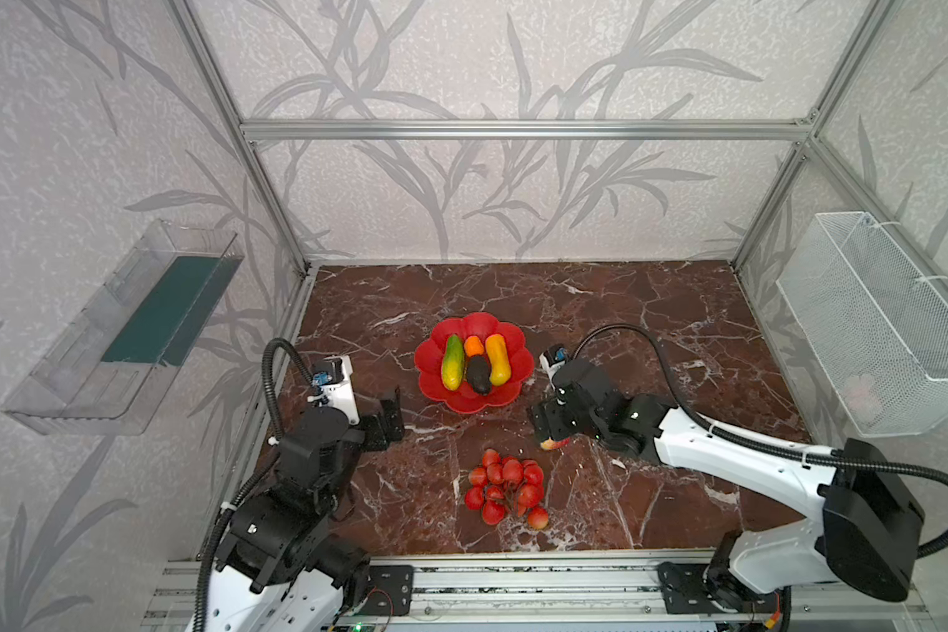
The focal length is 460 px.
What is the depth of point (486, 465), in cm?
86.1
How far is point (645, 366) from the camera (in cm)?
103.9
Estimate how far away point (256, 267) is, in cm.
107.7
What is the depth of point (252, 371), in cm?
105.3
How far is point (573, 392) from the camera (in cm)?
63.9
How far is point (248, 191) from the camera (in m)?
1.03
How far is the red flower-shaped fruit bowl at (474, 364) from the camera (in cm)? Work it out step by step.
Endpoints: (427, 340), (522, 387)
Physical size ~ 23.7 cm
Size in pixels = sqrt((522 - 427)**2 + (387 - 340)**2) = 106 px
Depth = focal length * physical size / size in pixels = 460 * 23.7 / 106 = 102.8 cm
